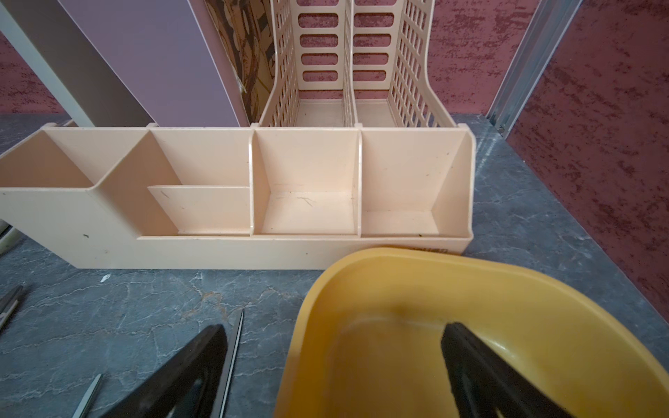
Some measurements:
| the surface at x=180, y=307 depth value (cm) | 18.9 |
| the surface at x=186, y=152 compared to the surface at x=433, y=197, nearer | surface at x=186, y=152 |
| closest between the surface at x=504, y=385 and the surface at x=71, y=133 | surface at x=504, y=385 |
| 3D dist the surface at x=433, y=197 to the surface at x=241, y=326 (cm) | 19.5 |
